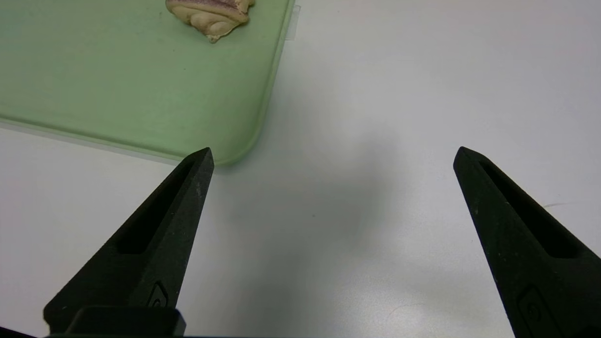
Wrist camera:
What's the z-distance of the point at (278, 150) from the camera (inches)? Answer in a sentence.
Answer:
The point at (278, 150) has a depth from the camera of 9.0 in.
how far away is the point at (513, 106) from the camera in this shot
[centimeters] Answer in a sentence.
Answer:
The distance between the lens and the point at (513, 106) is 21.8 cm.
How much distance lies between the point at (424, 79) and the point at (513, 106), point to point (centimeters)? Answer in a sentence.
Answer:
Going straight from the point at (424, 79) to the point at (513, 106) covers 6.3 cm.
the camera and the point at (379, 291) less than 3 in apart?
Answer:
no
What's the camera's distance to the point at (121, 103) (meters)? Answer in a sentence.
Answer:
Along the camera's viewing axis, the point at (121, 103) is 0.246 m out.
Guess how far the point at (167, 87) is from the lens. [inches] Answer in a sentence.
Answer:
The estimated depth of the point at (167, 87) from the camera is 9.6 in.
